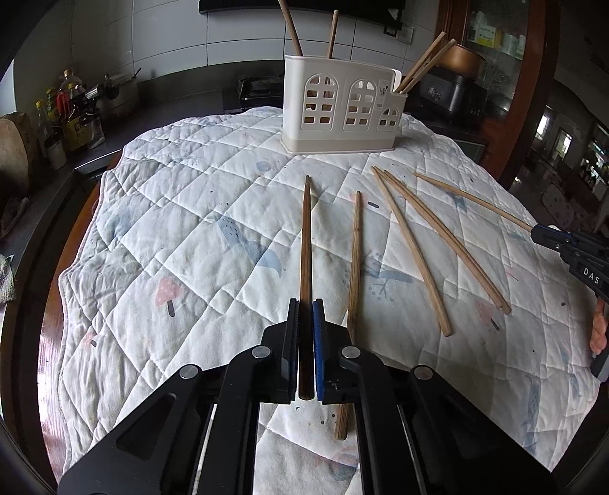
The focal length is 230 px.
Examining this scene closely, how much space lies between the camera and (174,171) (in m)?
0.28

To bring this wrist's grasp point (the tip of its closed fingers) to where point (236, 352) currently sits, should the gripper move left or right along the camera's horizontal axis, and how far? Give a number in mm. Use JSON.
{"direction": "left", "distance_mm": 46}

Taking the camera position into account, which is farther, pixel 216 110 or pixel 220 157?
pixel 216 110

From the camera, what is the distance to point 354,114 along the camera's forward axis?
0.29 meters

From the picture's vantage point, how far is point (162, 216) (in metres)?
0.22

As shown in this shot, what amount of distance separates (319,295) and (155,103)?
1.05 meters

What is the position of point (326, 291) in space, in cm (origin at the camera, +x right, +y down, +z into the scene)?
(1.5, 3.4, 17.4)

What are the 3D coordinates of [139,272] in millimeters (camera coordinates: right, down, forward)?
(-149, 23, 170)

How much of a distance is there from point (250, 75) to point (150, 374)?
1.06 meters

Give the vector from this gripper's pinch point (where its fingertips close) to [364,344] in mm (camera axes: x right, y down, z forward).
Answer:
(40, 32, 17)

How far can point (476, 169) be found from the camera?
0.38 meters

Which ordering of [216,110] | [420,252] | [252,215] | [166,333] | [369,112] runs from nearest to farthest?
[166,333]
[420,252]
[252,215]
[369,112]
[216,110]

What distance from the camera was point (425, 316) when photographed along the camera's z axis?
0.16 metres

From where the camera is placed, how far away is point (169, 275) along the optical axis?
172mm

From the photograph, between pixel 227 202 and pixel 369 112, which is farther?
pixel 369 112

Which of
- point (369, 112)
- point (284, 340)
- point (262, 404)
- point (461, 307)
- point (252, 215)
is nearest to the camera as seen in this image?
point (284, 340)

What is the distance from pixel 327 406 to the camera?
0.12 m

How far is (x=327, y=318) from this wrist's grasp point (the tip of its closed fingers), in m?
0.04

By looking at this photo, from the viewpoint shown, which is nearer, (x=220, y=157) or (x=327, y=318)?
(x=327, y=318)

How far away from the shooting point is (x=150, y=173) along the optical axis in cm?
27.4

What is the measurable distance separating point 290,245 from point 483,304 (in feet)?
0.64

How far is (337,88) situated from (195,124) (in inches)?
12.24

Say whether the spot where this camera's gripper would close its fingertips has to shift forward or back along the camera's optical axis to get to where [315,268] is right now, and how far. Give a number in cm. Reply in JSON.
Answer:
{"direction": "forward", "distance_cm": 5.8}

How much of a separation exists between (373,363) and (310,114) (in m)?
0.30

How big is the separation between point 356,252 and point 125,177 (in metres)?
0.33

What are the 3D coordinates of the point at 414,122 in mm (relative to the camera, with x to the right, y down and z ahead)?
(299, -347, 538)

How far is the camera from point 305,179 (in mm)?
275
